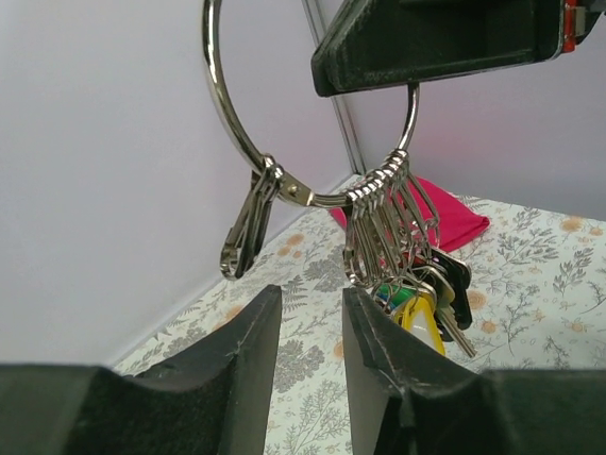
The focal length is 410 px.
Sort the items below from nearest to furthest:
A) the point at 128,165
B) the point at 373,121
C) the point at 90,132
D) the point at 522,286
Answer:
the point at 522,286
the point at 90,132
the point at 128,165
the point at 373,121

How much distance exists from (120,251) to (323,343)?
15.85 inches

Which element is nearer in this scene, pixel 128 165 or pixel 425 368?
pixel 425 368

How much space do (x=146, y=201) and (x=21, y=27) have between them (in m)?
0.304

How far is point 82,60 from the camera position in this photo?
0.651 metres

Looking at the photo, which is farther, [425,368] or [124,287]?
[124,287]

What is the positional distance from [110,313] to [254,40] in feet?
1.923

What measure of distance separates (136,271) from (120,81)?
33.3 centimetres

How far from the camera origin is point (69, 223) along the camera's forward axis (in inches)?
27.14

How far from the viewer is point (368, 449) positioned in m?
0.076

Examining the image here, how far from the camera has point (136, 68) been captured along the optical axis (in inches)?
27.60

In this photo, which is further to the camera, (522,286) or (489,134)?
(489,134)

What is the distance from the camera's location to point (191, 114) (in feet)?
2.550

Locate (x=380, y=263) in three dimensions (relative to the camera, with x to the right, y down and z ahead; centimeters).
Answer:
(2.8, 1.3, 14.8)

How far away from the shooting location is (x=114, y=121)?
0.697 metres

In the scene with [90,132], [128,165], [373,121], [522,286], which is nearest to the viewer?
[522,286]

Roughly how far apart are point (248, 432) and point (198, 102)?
0.773m

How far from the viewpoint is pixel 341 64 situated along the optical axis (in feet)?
0.406

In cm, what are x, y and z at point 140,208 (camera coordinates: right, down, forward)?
(-29.2, -3.3, 75.7)

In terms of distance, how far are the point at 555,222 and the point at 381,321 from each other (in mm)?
698

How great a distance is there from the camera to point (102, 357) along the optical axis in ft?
2.539

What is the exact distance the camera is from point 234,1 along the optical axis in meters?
0.779

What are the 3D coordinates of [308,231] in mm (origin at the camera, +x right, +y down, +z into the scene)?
(14, 9, 904)
